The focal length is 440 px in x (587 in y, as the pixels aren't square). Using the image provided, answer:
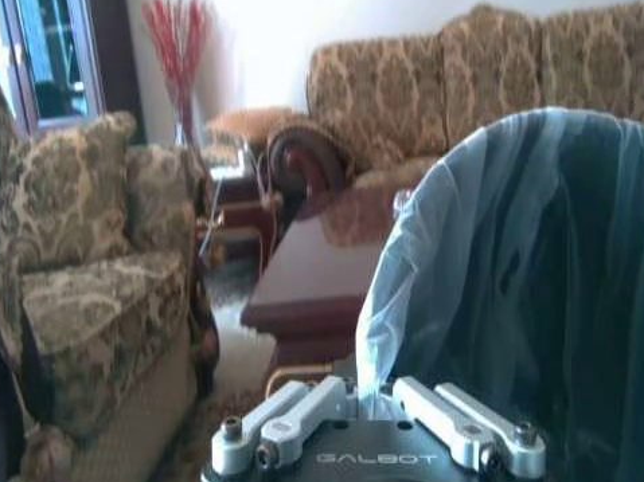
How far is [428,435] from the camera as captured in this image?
0.463ft

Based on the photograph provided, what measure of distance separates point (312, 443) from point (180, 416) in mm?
1421

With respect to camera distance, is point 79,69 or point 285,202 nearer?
point 285,202

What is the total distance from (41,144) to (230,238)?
3.064 ft

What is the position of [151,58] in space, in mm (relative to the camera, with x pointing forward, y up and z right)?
(2959, 924, -1145)

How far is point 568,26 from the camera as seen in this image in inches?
93.18

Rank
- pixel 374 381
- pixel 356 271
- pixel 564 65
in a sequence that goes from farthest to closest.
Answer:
pixel 564 65
pixel 356 271
pixel 374 381

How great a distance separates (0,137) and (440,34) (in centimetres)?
216.3

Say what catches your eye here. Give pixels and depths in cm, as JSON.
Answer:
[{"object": "trash bin", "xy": [576, 328], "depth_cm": 23.8}]

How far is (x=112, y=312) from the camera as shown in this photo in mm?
1049

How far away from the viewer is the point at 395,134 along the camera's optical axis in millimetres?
2482

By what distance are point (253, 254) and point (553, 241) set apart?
2.121 metres

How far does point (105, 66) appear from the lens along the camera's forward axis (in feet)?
8.714

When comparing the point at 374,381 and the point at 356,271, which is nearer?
the point at 374,381

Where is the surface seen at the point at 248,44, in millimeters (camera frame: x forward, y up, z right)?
(2871, 970, -484)

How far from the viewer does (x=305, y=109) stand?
9.530 feet

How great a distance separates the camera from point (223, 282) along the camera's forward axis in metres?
2.575

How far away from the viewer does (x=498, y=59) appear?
242.1cm
